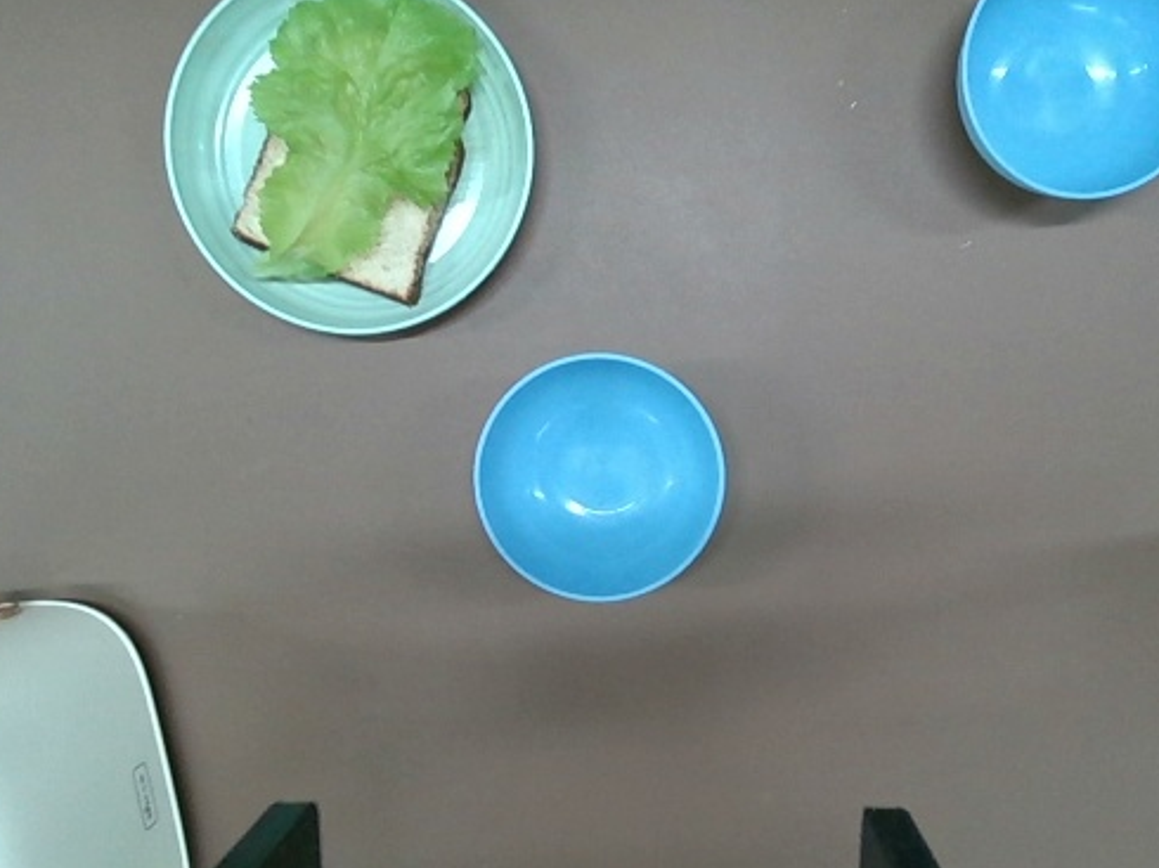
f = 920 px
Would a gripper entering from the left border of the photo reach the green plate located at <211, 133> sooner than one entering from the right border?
yes
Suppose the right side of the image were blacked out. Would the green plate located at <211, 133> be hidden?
no
